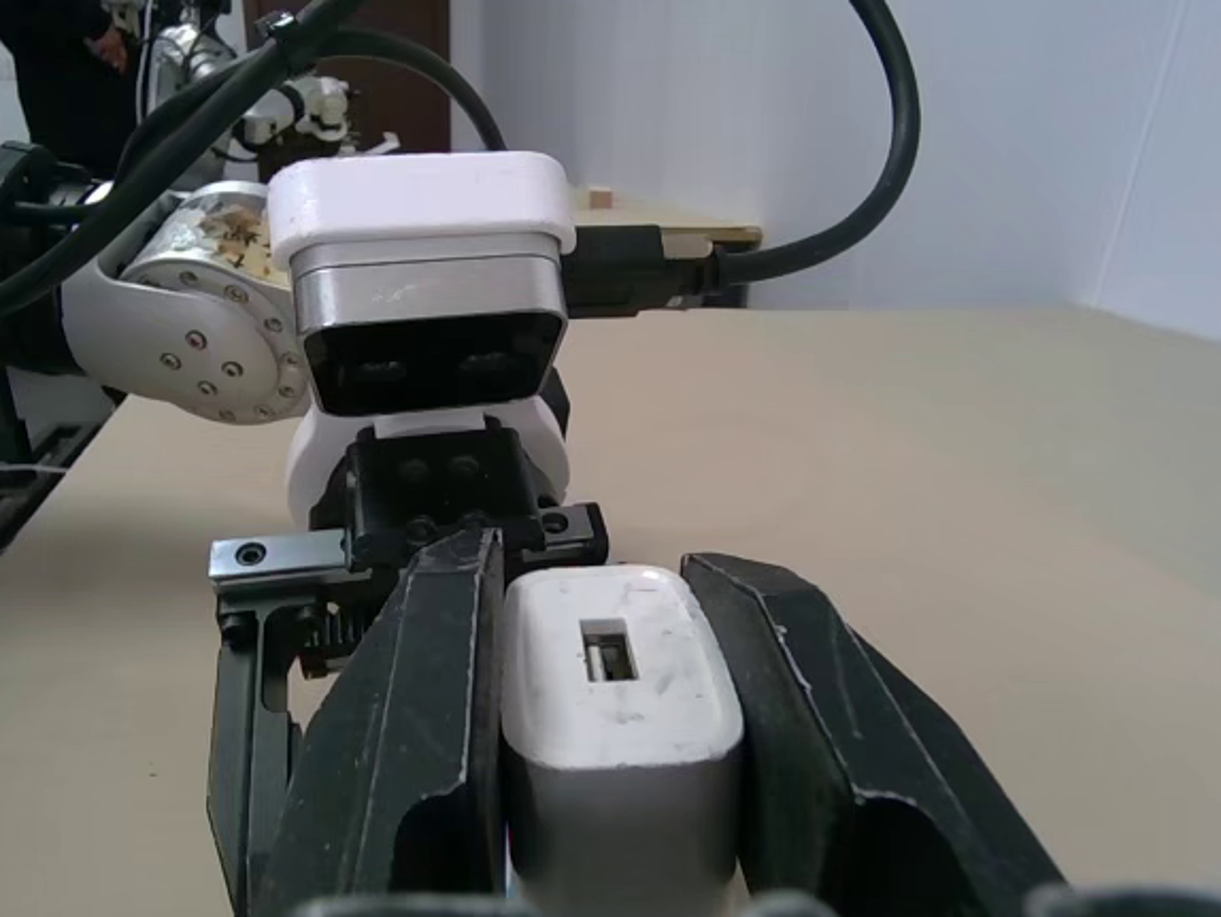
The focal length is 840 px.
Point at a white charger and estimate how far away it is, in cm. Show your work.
Location: (620, 711)
Edges: (508, 765), (736, 768)
Size in pixels = √((736 − 508)² + (768 − 765)²) = 228 px
True size ≈ 2.0 cm
Distance = focal length × true size / size in pixels = 840 × 2.0 / 228 = 7.4 cm
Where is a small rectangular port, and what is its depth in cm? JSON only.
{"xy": [607, 637], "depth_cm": 8.6}
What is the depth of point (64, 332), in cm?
23.1
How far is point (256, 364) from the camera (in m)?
0.230
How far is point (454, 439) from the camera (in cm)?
17.7
